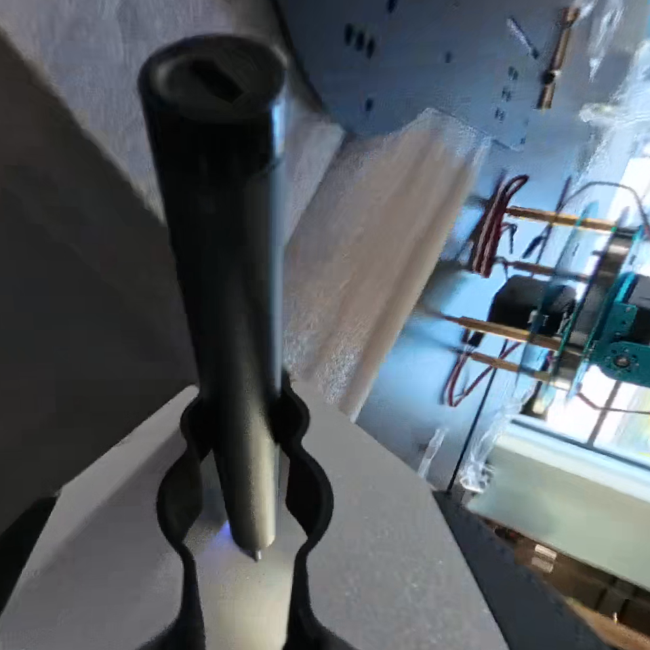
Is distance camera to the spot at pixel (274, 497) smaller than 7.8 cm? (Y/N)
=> N
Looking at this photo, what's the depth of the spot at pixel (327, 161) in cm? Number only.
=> 17.0
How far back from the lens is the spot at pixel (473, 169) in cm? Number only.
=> 28.4
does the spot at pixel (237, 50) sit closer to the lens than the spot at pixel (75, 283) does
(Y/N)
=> Y
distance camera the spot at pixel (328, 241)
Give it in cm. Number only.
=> 18.3
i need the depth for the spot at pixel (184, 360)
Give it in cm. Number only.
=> 13.9
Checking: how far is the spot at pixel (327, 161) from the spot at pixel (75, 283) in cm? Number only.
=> 8.8
